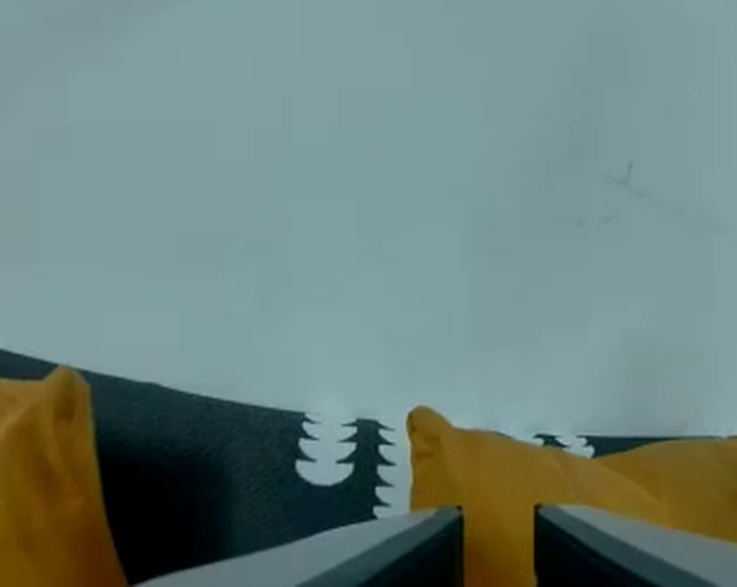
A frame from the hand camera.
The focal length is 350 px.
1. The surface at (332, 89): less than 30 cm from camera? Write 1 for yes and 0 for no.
1
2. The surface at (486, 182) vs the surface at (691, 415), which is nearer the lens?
the surface at (486, 182)
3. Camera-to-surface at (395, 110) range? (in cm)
25.6 cm
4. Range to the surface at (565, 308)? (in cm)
29.1 cm
